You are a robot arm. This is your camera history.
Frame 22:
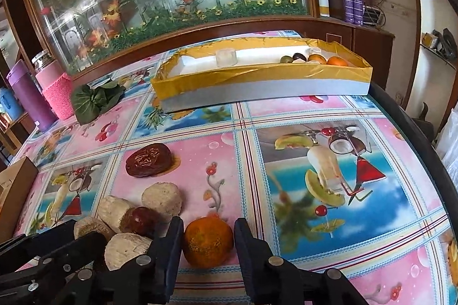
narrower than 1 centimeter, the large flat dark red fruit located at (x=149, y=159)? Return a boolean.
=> false
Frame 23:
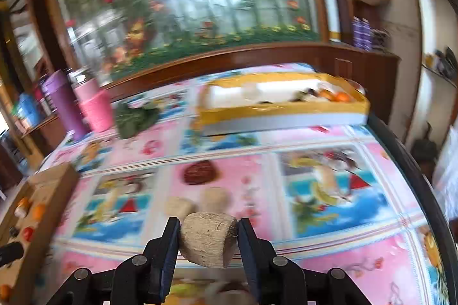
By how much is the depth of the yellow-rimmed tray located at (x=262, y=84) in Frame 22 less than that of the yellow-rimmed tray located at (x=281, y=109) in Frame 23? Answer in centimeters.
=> 5.9 centimeters
